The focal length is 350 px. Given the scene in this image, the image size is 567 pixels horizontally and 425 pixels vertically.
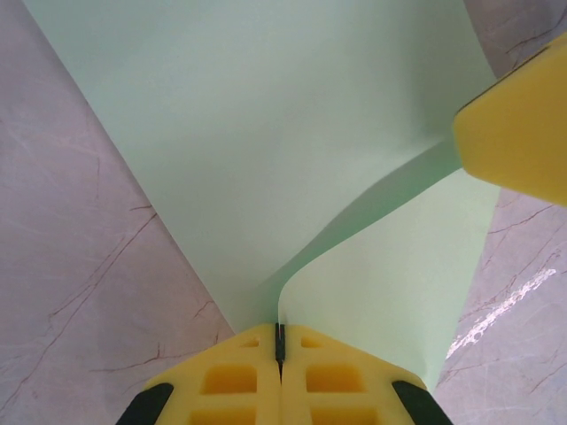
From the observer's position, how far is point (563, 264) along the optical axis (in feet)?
0.374

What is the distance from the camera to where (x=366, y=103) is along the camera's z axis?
0.090 meters

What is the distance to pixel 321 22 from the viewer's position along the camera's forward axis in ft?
0.279

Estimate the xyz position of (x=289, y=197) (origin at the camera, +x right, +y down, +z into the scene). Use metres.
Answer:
(0.003, -0.004, 0.090)

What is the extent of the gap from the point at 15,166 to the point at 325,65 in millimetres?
76

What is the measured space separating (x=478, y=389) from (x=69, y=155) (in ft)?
0.456

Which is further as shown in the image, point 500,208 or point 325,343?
point 500,208

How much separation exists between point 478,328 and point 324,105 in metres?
0.086

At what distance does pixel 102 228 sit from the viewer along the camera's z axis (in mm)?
82

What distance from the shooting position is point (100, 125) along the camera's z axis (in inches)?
3.08

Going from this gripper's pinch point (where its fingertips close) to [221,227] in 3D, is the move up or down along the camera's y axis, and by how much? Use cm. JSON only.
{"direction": "up", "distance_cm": 3.2}

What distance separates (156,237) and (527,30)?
0.384 feet

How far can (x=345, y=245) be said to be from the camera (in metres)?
0.094

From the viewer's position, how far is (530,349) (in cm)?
11.6

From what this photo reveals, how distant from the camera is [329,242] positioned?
9.4 centimetres

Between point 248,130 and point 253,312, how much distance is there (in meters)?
0.047

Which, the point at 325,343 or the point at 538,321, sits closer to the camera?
the point at 325,343

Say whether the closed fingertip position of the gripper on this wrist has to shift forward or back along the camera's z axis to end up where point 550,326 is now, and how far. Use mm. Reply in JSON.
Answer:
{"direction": "forward", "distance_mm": 24}

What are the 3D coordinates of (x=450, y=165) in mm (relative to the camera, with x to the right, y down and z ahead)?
(49, -14, 98)

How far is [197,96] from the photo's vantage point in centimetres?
8.1

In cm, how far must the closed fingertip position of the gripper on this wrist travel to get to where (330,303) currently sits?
1.7

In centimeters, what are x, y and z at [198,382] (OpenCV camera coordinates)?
(-1.5, 3.1, 6.3)

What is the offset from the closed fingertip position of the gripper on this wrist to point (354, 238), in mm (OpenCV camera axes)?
(20, -28, 2)

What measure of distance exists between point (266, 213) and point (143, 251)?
31 millimetres

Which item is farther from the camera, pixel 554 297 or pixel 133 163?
pixel 554 297
